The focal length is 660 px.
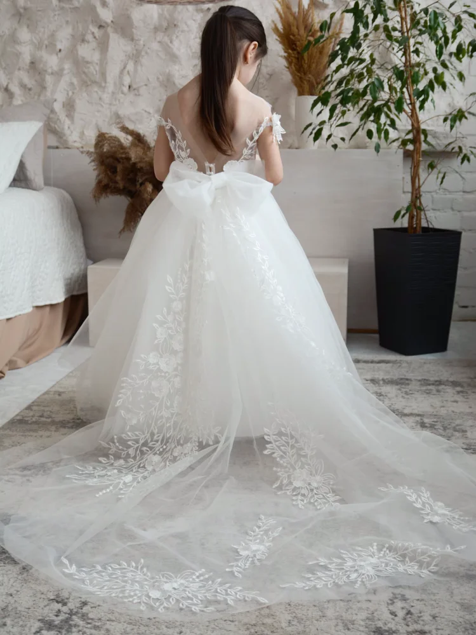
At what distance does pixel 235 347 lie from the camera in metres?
1.83

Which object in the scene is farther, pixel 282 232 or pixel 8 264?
pixel 8 264

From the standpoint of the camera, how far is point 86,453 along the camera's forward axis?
188 centimetres

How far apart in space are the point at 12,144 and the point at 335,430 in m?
1.99

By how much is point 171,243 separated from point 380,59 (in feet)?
6.62

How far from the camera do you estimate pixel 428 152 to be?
3361 millimetres

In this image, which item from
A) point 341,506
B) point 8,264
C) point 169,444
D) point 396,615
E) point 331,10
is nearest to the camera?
point 396,615

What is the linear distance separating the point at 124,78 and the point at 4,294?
1461mm

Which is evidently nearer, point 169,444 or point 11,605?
point 11,605

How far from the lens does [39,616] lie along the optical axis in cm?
117

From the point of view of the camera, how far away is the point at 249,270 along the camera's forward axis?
6.13 feet

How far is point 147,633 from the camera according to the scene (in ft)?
3.70

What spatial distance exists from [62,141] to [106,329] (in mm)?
1854

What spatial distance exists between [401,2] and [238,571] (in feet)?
8.50

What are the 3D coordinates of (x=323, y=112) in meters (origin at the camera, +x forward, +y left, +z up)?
(3.28, -0.43, 1.02)

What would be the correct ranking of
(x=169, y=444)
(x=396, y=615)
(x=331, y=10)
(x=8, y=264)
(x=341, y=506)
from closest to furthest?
1. (x=396, y=615)
2. (x=341, y=506)
3. (x=169, y=444)
4. (x=8, y=264)
5. (x=331, y=10)

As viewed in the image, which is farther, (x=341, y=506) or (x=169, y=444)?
(x=169, y=444)

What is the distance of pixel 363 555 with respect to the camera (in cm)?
135

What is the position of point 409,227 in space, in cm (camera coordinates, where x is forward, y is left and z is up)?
(302, -78, 41)

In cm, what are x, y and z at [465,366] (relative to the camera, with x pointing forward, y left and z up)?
(280, -96, -21)

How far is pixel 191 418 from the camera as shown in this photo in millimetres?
1811

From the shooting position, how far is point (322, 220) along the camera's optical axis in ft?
11.0

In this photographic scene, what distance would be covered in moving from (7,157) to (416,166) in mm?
1802
